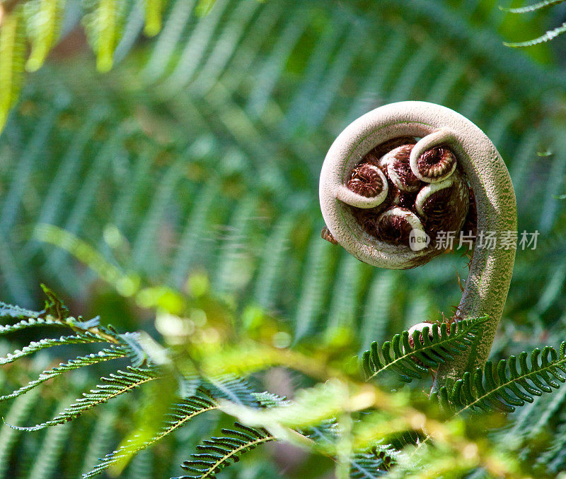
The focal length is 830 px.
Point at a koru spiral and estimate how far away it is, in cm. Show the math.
Pixel: (423, 203)
Edges: (364, 116), (499, 317)
Size in the image = √((499 − 364)² + (317 − 116)²) = 242 px
True size ≈ 8.8 cm
Depth = focal length × true size ÷ size in the image = 830 × 8.8 ÷ 242 = 30.2 cm
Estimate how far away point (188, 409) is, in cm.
30.9
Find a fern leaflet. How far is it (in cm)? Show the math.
Pixel: (100, 394)
Edges: (13, 428), (153, 370)
Size in the image = √((153 − 13)² + (428 − 370)²) = 152 px
True size ≈ 5.4 cm
Depth = focal length × true size ÷ size in the image = 830 × 5.4 ÷ 152 = 29.5 cm
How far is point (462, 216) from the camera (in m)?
0.302
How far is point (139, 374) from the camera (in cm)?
30.2
